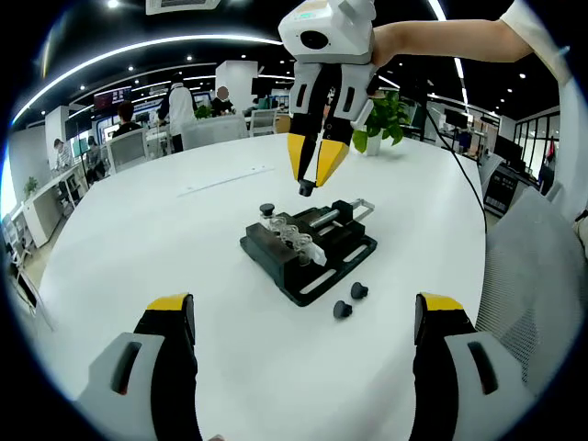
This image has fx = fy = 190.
What's the as-the-crow-flies distance from pixel x=154, y=102 to the stopper at x=305, y=188? [inches]
Answer:
238.7
Which is the more distant of pixel x=363, y=246 and pixel x=410, y=308?
Answer:
pixel x=363, y=246
Give the depth of the stopper at x=305, y=188 relative to the camera. [inches]
Answer:
7.4
Please tell me the depth of pixel x=248, y=287 as seen from the camera. [inches]
Answer:
8.0
Give the depth of pixel x=145, y=270 relative to the camera. [inches]
Answer:
7.9
What depth does the camera see pixel x=216, y=205 at? [inches]
Answer:
14.4
Please report the distance between the lens and pixel x=154, y=102. [inches]
Answer:
139.1
